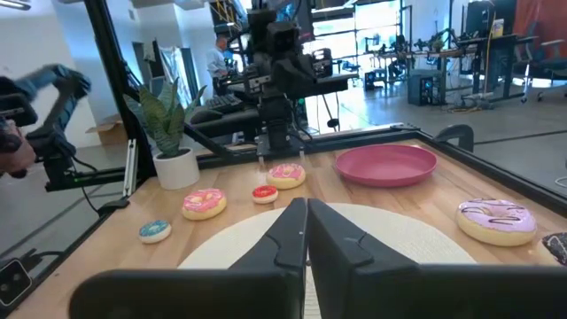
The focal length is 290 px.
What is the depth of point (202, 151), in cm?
80.0
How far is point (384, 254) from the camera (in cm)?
6.4
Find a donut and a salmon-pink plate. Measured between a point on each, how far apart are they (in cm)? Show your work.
Donut: at (494, 221), depth ≈ 34.5 cm
Salmon-pink plate: at (376, 165), depth ≈ 61.9 cm
Offset across the image ≈ 8.4 cm
Depth offset = 61.9 - 34.5 = 27.4 cm
Straight-line distance = √(offset across the image² + depth offset²) = √(8.4² + 27.4²) = 28.7 cm
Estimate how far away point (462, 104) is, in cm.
421.1
